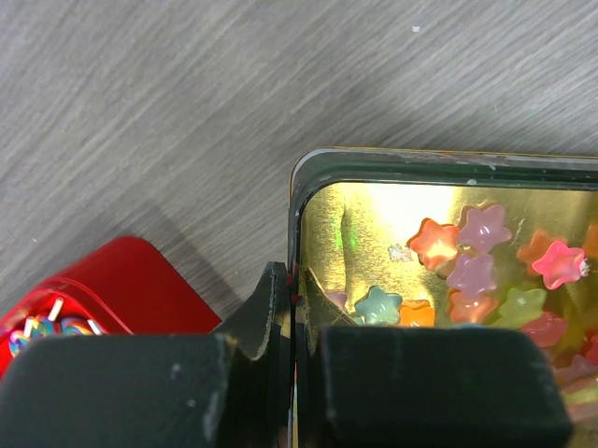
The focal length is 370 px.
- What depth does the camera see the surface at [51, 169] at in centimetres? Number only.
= 21.1
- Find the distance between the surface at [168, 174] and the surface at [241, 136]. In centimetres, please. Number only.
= 4.7
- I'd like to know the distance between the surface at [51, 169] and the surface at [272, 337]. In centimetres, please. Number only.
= 20.2
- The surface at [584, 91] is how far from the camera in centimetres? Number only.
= 15.1
